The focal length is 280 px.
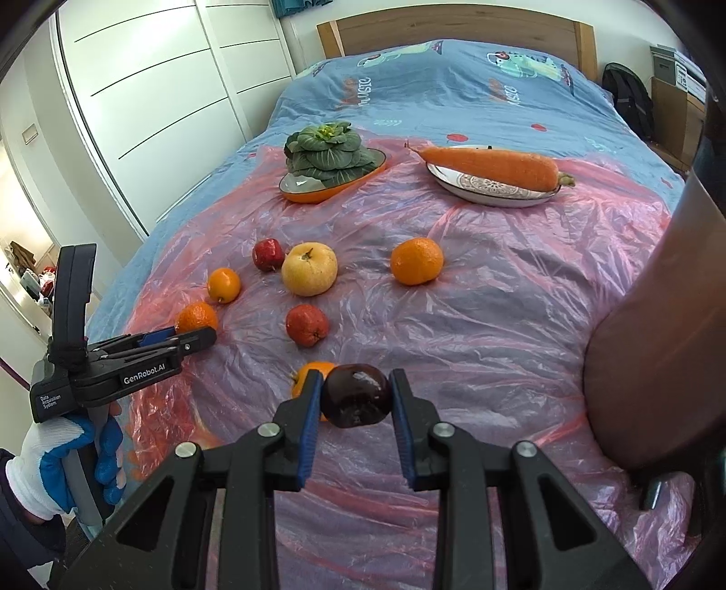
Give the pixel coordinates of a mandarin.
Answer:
(310, 367)

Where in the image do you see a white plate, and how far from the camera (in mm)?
(495, 190), 280 mm

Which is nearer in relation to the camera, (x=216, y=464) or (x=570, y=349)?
(x=216, y=464)

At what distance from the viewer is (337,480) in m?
0.148

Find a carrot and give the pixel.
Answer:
[490, 165]

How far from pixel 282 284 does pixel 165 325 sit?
0.144 m

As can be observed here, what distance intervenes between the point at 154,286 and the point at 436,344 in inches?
14.73

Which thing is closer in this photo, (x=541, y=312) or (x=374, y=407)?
(x=374, y=407)

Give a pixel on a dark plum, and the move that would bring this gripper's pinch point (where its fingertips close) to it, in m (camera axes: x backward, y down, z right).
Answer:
(355,399), offset (0.025, 0.000, -0.001)

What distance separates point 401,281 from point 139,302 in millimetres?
350

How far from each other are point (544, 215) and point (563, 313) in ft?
0.441

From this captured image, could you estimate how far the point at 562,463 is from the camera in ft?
0.379

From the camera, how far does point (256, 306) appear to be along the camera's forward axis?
10.36 inches

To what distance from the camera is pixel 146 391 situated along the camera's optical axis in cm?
21.4

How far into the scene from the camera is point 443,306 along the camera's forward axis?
208mm

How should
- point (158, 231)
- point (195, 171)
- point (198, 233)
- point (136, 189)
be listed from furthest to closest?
point (195, 171), point (136, 189), point (158, 231), point (198, 233)

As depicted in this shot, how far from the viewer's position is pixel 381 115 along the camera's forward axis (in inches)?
25.12

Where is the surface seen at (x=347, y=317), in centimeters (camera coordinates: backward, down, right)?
(-22.6, 1.0, -0.6)

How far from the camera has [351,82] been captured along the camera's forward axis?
812 millimetres

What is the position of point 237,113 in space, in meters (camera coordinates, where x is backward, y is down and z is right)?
(-1.034, -0.930, -0.568)

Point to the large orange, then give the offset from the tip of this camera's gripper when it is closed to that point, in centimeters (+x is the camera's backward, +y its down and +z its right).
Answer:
(196, 318), offset (-10.4, -2.4, -15.0)

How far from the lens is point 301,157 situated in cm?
35.9
